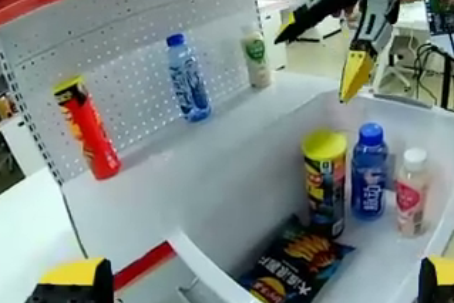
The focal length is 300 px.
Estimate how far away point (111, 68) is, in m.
0.612
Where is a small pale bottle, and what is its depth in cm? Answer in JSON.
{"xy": [412, 191], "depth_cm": 43.6}
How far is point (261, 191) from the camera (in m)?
0.476
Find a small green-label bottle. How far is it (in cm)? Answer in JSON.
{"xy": [256, 59], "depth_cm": 78.1}
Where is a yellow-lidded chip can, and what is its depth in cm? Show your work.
Pixel: (322, 182)
Edges: (305, 177), (345, 177)
Apparent size = 345 - 305 = 40 px
Actual size ~ 6.3 cm
Distance from the camera = focal length * actual size / apparent size = 300 * 6.3 / 40 = 47.2 cm
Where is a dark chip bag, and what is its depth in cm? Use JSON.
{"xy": [295, 270], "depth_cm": 42.9}
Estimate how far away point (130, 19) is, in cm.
61.4
